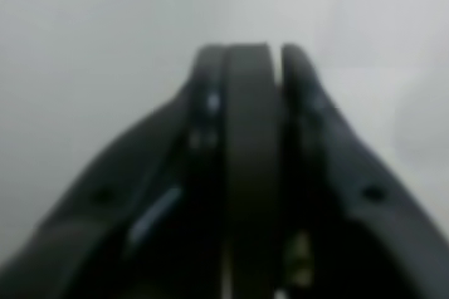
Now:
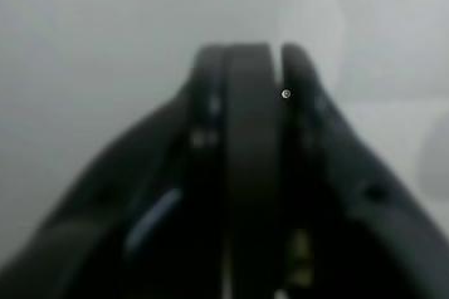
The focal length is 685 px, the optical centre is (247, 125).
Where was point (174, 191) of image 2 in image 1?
on the gripper
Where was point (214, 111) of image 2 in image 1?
on the gripper
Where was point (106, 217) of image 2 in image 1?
on the gripper
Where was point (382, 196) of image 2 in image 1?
on the gripper
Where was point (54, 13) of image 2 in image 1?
out of view
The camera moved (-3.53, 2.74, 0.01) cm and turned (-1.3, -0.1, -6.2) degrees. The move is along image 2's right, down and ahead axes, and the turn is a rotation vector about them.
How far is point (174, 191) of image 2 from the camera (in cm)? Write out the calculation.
Same point in image 1: it moves with the camera, so can't triangulate
Estimated depth: about 8.8 cm
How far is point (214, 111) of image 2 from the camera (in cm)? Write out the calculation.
Same point in image 1: it moves with the camera, so can't triangulate
Estimated depth: about 10.0 cm
